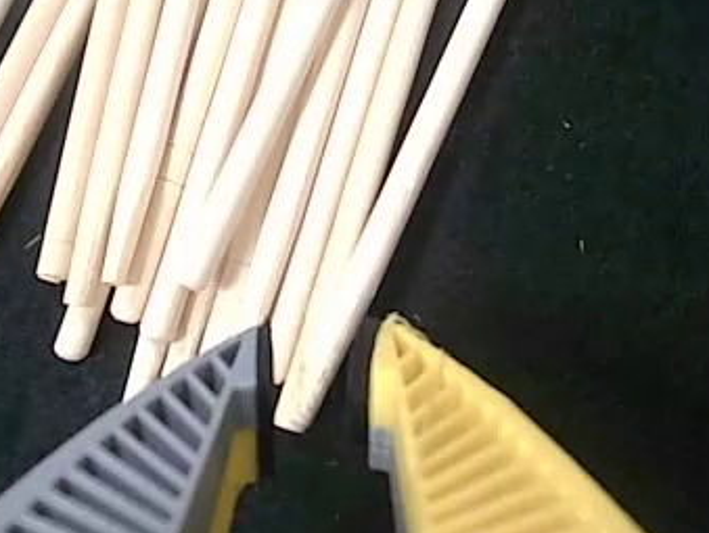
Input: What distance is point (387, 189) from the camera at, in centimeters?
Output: 14.6 centimetres
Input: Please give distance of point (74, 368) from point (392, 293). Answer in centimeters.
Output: 5.3 centimetres
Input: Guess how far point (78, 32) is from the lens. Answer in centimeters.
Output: 15.9 centimetres
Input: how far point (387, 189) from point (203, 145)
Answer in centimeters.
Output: 3.1 centimetres
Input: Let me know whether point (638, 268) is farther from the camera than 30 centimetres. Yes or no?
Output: No
